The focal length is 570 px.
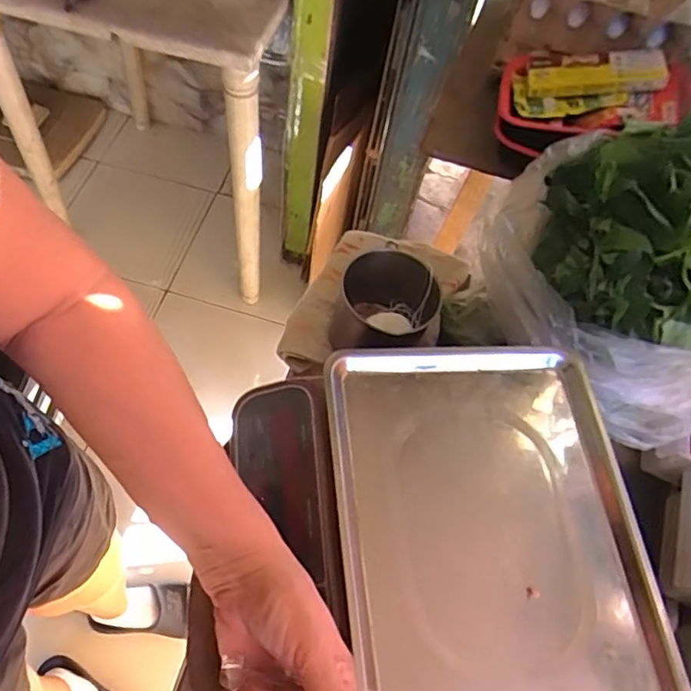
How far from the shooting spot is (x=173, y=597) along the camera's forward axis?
108.3 centimetres

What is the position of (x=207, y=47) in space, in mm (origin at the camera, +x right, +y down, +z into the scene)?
(-230, -485, 974)

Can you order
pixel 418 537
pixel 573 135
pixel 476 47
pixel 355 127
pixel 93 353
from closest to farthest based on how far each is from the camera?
1. pixel 93 353
2. pixel 418 537
3. pixel 573 135
4. pixel 476 47
5. pixel 355 127

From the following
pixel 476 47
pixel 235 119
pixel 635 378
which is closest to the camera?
pixel 635 378

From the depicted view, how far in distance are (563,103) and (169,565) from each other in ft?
3.454

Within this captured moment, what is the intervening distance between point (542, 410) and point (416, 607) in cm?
20.5

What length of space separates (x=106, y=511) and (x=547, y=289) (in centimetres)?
53.3

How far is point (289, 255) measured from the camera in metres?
1.602

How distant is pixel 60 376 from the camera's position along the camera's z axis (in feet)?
1.104

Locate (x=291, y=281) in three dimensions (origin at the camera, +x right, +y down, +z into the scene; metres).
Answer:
(-0.149, -0.169, 1.567)

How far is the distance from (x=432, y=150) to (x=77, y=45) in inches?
55.45

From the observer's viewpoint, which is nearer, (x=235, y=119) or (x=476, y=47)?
(x=476, y=47)

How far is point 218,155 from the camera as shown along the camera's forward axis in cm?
170.3

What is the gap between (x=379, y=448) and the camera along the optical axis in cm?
48.2

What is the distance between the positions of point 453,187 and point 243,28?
3.216ft

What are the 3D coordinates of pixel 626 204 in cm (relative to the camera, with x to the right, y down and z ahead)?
(24.0, -11.9, 53.9)

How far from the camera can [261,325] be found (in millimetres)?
1515

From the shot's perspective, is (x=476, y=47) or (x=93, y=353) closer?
(x=93, y=353)

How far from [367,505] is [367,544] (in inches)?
1.22

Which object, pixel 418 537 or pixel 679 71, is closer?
pixel 418 537

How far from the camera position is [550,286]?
1.938ft

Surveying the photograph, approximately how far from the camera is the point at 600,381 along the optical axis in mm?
566

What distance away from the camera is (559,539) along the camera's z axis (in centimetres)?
46.6
